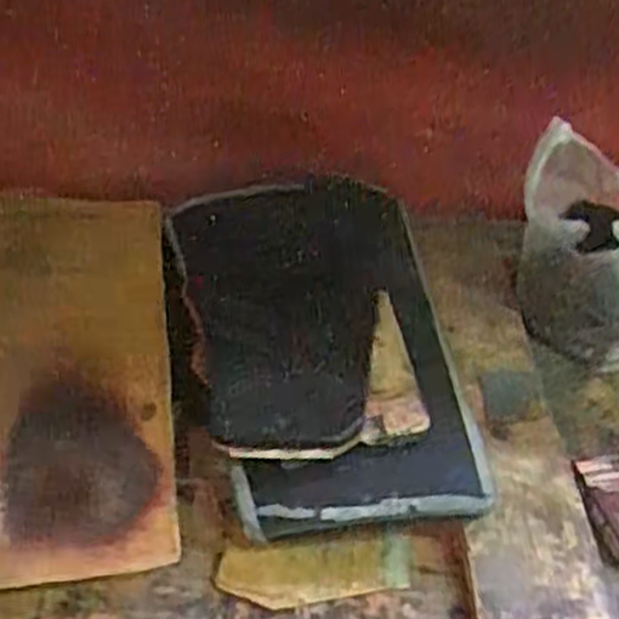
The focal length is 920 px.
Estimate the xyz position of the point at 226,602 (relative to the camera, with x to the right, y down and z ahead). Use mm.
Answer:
(-56, 199, 622)

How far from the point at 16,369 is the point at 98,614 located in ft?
0.927

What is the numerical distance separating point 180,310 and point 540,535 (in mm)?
352

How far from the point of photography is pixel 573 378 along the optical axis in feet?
2.765

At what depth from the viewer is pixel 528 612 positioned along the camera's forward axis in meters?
0.587

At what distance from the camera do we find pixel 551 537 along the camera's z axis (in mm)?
641

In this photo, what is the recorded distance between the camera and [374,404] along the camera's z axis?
697 mm

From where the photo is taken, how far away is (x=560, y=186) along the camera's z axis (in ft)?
2.857

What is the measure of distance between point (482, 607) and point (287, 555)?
13.7 centimetres

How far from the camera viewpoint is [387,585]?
0.635m

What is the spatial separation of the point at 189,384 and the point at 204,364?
0.102 ft

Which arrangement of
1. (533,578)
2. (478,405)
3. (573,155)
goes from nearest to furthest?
1. (533,578)
2. (478,405)
3. (573,155)

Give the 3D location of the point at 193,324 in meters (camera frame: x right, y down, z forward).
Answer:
(-0.101, 0.013, 0.808)

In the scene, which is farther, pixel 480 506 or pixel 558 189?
pixel 558 189

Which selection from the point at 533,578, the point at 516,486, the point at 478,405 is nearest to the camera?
the point at 533,578

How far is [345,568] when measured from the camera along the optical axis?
64.2 cm

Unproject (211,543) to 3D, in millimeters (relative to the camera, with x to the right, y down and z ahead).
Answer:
(-69, 166, 654)

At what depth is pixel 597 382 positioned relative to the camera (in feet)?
2.747

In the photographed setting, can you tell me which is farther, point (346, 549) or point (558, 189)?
point (558, 189)

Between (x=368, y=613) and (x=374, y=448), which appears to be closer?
(x=368, y=613)

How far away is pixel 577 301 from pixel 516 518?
23.0 centimetres

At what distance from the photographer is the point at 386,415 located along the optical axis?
0.695 m

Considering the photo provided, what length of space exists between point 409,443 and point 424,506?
0.054 metres
